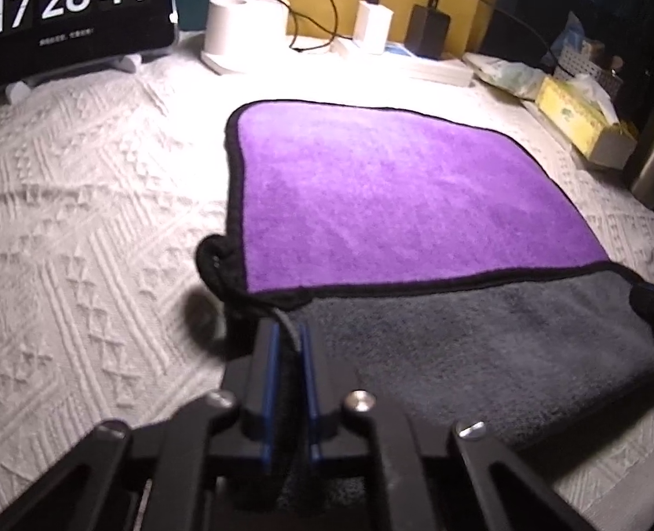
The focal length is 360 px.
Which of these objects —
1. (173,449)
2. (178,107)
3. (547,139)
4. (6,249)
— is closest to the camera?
(173,449)

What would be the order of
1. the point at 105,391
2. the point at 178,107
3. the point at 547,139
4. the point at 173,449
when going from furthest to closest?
the point at 547,139 → the point at 178,107 → the point at 105,391 → the point at 173,449

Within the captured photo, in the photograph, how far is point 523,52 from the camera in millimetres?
469

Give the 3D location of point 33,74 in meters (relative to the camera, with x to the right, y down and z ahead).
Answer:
(-0.298, -0.196, 0.233)

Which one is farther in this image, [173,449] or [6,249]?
[6,249]

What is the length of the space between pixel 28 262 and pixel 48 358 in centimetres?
6.1

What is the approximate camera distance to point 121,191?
18.3cm

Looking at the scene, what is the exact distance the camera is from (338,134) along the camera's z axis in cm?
26.0

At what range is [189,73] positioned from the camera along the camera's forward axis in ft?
0.973

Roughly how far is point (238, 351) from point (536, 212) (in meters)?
0.243

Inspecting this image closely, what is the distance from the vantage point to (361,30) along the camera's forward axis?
0.353 metres

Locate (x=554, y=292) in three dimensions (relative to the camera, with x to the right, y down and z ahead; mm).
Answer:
(144, 19, 191)

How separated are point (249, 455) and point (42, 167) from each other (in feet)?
0.780

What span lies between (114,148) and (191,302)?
0.140 meters

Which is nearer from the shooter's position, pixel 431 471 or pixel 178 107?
pixel 431 471

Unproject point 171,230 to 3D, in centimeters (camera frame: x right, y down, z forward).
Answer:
(-8.2, -1.8, 17.5)

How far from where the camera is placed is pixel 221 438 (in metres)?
0.070

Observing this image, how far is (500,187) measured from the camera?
260mm

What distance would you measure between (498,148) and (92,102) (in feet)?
1.250

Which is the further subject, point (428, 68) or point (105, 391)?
point (428, 68)

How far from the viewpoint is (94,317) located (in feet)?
0.442

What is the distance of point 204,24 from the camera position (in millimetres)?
364

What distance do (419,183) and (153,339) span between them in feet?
0.636
